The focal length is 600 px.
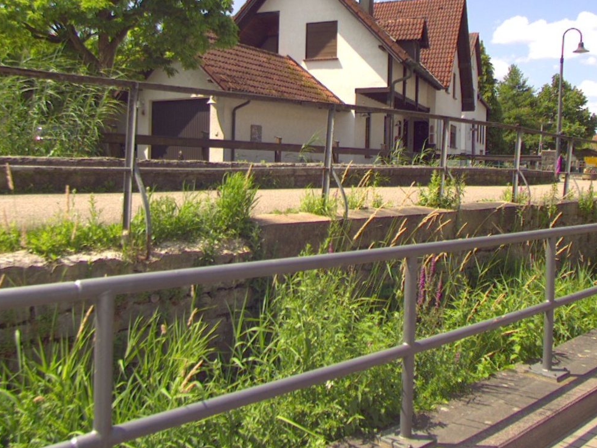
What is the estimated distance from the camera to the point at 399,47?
19.5 metres

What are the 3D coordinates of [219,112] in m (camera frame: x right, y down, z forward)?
(-2.19, -2.96, 16.38)

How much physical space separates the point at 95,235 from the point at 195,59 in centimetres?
1110

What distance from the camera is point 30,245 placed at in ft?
11.8

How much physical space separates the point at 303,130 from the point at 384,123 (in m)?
5.81

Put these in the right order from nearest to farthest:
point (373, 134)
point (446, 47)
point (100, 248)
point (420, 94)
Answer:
point (100, 248) < point (373, 134) < point (420, 94) < point (446, 47)

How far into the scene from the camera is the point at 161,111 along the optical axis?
17.8m

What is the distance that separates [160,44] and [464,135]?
105 ft

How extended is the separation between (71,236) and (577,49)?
1987 cm

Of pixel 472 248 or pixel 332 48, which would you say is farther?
pixel 332 48

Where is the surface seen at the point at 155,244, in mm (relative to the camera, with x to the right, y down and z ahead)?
(-919, 127, 3845)

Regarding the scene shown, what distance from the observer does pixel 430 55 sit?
1090 inches

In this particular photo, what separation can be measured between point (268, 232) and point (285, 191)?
3.01 meters

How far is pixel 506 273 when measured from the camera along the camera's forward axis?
7427 mm

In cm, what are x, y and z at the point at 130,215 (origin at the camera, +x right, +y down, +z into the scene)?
(-114, -5, 404)

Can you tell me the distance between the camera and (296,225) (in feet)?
16.0

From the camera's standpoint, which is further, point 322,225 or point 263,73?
point 263,73

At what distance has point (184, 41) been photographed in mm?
13002

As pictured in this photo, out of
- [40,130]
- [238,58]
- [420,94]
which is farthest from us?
[420,94]

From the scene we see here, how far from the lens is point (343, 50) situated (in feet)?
68.4

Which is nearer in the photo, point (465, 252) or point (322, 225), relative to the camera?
point (322, 225)

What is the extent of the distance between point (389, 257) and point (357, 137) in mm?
15675

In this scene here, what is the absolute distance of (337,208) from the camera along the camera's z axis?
5.28 metres
